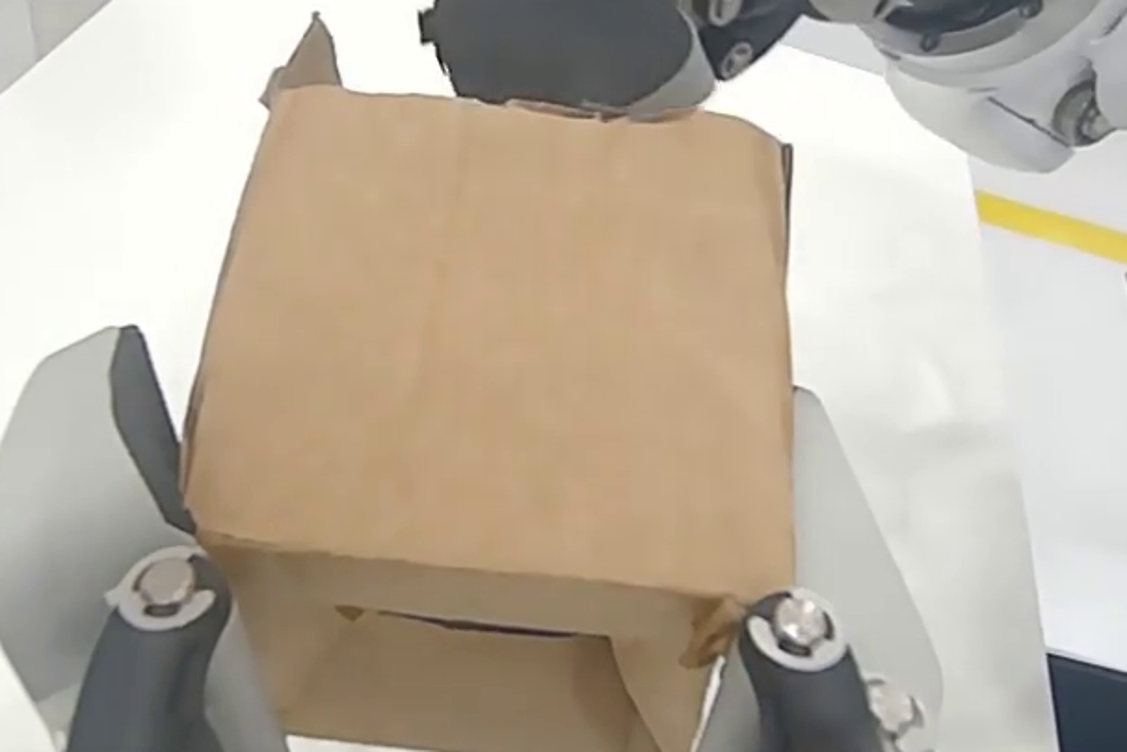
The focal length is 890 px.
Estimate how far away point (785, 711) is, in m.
0.084
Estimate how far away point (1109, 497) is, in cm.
124.9
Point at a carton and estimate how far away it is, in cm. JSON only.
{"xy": [495, 339], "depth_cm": 11.1}
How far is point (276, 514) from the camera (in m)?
0.098
